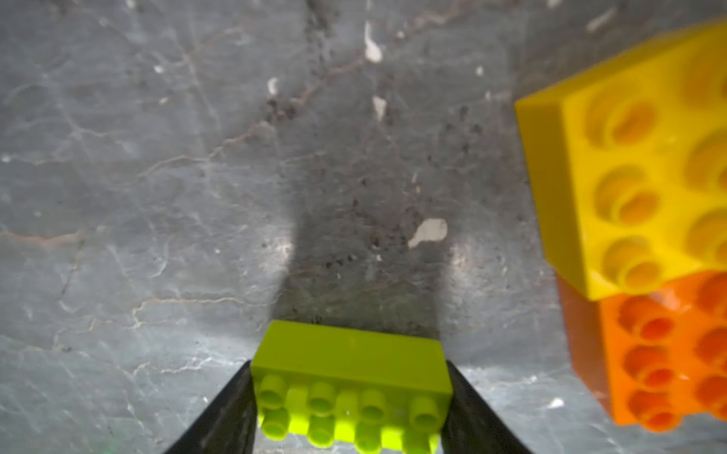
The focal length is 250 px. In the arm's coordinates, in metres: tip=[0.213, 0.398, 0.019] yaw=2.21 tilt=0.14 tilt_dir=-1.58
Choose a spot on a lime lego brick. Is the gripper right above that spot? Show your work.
Lime lego brick: at (350, 378)
Going straight down, the gripper lands at: (352, 372)
Offset right in the image ≈ 0.001 m
Offset up in the image ≈ 0.012 m (measured parallel to the ground, though from here the point appears below the landing spot)
Image right, in the arm's axes = (cos(yaw), sin(yaw)) = (cos(2.21), sin(2.21)) = (-0.597, 0.803)
Image up, in the arm's axes = (-sin(yaw), cos(yaw)) = (-0.803, -0.597)
Move = offset right × image right + offset up × image up = 0.001 × (-0.597, 0.803) + 0.012 × (-0.803, -0.597) = (-0.010, -0.006) m
Goal = tip + move = (0.213, 0.398) + (-0.010, -0.006) = (0.203, 0.392) m
Distance to move = √((-0.010)² + (-0.006)²) = 0.012 m
Lined up (within 0.02 m)? 0.012 < 0.02, so yes
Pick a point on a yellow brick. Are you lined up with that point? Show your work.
Yellow brick: at (629, 164)
Going straight down, the gripper lands at: (352, 372)
Offset right in the image ≈ 0.058 m
Offset up in the image ≈ 0.074 m
Image right, in the arm's axes = (cos(yaw), sin(yaw)) = (cos(2.21), sin(2.21)) = (-0.597, 0.803)
Image up, in the arm's axes = (-sin(yaw), cos(yaw)) = (-0.803, -0.597)
Move = offset right × image right + offset up × image up = 0.058 × (-0.597, 0.803) + 0.074 × (-0.803, -0.597) = (-0.094, 0.002) m
Goal = tip + move = (0.213, 0.398) + (-0.094, 0.002) = (0.119, 0.400) m
Distance to move = √((-0.094)² + 0.002²) = 0.094 m
Lined up (within 0.02 m)? 0.094 ≥ 0.02, so no
